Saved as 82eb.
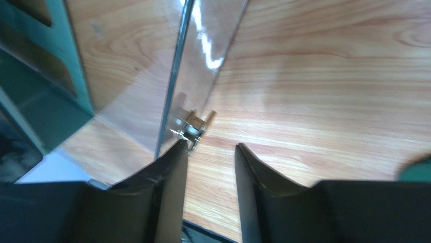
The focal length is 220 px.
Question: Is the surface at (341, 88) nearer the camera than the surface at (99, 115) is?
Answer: Yep.

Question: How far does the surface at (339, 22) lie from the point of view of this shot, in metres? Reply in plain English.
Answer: I'd estimate 0.103 meters.

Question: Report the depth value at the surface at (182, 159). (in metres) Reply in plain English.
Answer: Its depth is about 0.117 meters.

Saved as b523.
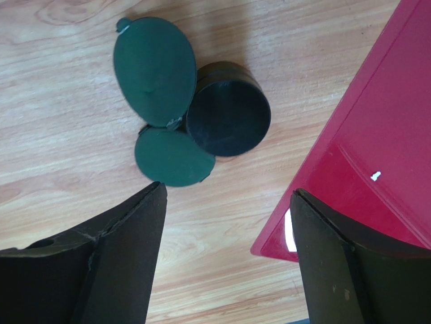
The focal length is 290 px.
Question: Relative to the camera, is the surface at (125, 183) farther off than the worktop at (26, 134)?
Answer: Yep.

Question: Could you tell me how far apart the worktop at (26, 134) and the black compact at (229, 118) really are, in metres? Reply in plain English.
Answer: Best guess: 0.125 meters.

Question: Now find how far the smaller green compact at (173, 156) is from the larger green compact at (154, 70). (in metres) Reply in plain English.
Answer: Straight line: 0.060 meters.

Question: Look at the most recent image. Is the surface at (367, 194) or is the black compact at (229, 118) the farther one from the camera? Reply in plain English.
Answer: The surface at (367, 194), it's more distant.

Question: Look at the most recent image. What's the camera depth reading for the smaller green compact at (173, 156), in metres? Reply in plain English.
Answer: 0.192 meters, roughly.

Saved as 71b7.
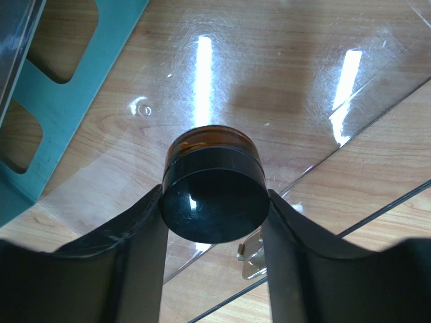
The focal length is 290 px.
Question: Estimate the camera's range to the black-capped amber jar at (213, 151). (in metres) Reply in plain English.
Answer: I'd say 0.120 meters.

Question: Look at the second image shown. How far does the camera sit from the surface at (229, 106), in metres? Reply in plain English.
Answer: The depth is 0.156 meters.

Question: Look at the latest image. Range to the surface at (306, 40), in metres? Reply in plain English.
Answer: Roughly 0.162 meters from the viewpoint.

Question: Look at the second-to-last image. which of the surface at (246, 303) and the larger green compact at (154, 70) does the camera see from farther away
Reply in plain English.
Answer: I think the surface at (246, 303).

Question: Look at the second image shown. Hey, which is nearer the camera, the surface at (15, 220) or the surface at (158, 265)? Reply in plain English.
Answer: The surface at (15, 220) is in front.

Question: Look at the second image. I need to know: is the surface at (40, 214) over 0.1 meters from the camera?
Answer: Yep.

